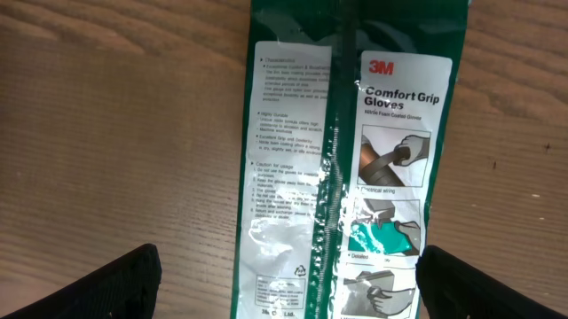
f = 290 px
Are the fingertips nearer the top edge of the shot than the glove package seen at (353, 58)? No.
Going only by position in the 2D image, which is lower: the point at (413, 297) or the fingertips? The point at (413, 297).
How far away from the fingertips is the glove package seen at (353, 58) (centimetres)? About 13.6 cm.
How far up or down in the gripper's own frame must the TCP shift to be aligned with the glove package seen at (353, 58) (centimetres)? 5.0 cm up.
